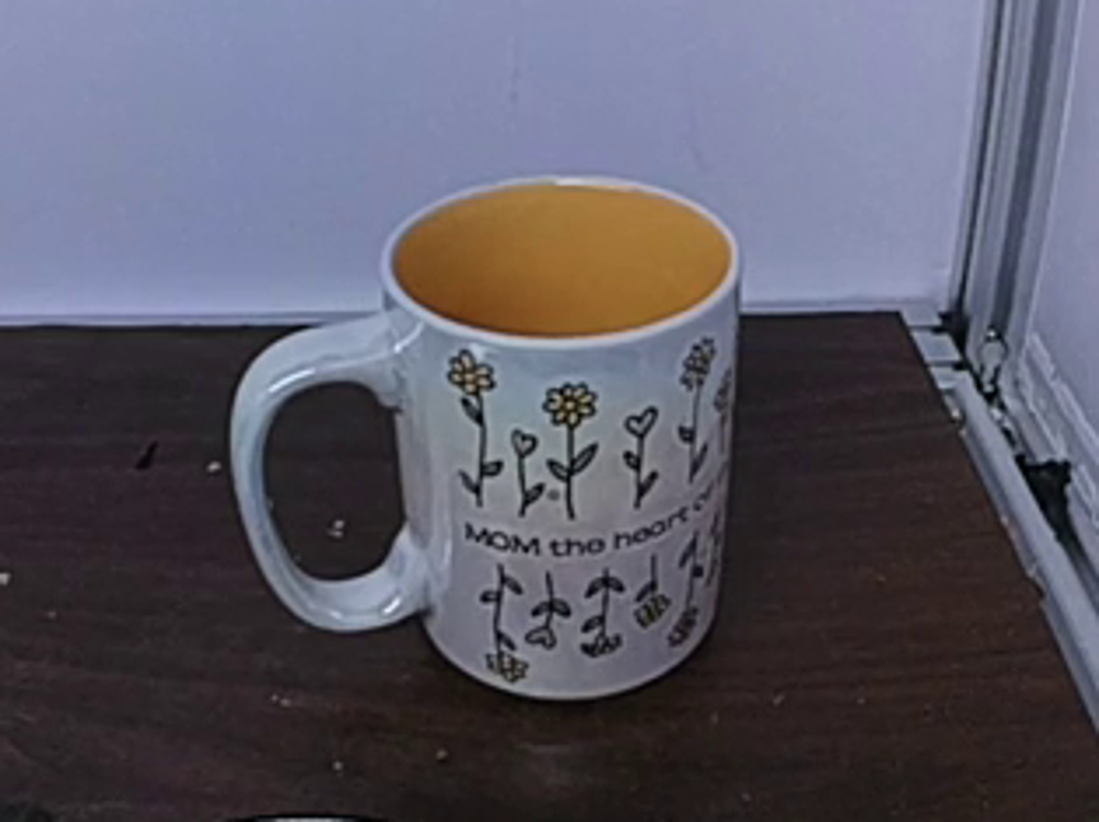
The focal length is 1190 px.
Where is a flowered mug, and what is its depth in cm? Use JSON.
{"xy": [544, 351], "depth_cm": 24.9}
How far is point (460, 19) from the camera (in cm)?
46.8
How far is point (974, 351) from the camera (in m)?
0.498
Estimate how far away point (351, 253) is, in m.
0.513
